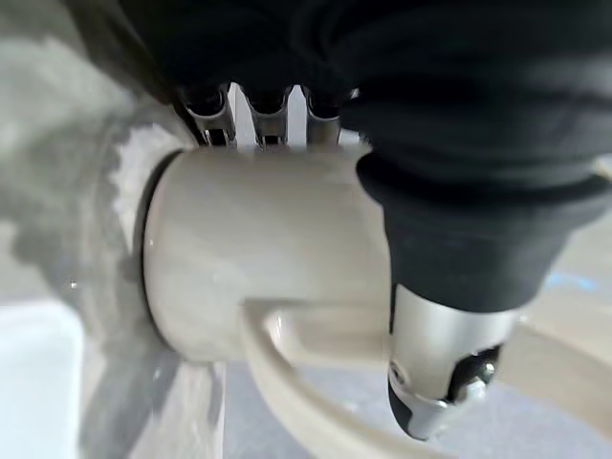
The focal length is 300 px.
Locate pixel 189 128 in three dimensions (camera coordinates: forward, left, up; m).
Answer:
(0.124, 0.050, 0.049)

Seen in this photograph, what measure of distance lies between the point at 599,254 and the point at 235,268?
0.136 m

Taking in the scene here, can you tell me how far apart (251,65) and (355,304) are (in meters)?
0.070

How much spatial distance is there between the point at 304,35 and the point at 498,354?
0.086 m

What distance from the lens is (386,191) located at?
0.064 meters

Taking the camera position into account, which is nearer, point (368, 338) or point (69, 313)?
point (69, 313)

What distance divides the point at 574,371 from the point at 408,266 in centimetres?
6.8

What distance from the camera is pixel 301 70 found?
0.075 metres

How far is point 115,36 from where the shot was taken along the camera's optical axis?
0.240 ft

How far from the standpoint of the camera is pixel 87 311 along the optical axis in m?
0.073

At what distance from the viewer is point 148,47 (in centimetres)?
7.6

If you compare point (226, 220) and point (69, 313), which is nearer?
point (69, 313)

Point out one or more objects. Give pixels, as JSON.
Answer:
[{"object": "cream cup", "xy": [257, 249]}]

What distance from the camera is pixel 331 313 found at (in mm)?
91

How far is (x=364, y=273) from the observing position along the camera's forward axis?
3.51 inches

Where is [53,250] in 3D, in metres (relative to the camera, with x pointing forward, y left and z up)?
(0.062, 0.053, -0.001)

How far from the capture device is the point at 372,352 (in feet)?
0.302
